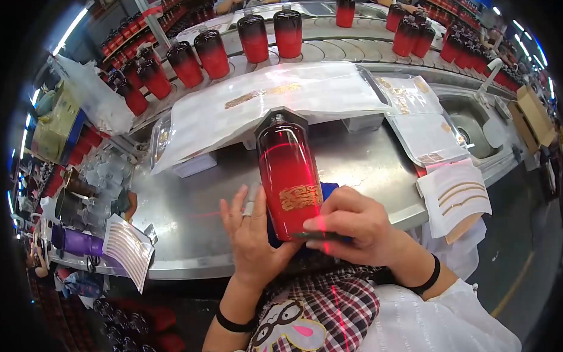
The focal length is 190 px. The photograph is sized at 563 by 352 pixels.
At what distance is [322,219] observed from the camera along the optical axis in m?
0.18

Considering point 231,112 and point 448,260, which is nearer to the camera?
point 231,112

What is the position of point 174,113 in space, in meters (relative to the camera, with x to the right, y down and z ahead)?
(-0.306, -0.180, 0.449)

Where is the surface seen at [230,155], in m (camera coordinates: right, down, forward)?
(-0.174, -0.071, 0.617)

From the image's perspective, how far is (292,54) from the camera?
20.41 inches

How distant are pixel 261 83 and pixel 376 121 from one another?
0.30 m

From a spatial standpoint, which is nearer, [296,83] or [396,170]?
[396,170]

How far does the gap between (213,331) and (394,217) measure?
40.4 centimetres

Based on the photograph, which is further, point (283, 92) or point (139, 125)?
point (139, 125)

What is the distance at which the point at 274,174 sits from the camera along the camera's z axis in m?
0.27

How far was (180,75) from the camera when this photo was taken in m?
0.48

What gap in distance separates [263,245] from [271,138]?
0.501 feet

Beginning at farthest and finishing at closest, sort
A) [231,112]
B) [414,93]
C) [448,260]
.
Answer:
1. [448,260]
2. [414,93]
3. [231,112]

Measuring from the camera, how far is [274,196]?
0.26m

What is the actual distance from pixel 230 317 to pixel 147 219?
13.31 inches

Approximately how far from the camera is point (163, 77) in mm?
479

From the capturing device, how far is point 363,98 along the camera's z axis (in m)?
0.38

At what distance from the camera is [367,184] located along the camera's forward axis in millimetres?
350

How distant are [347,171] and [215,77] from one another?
495 mm

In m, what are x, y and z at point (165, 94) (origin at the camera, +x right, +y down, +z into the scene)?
(-0.423, -0.300, 0.529)

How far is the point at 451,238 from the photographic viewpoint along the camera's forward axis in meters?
0.26

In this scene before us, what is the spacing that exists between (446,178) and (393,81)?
0.35 metres

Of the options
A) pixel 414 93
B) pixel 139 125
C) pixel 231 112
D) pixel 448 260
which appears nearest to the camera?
pixel 231 112
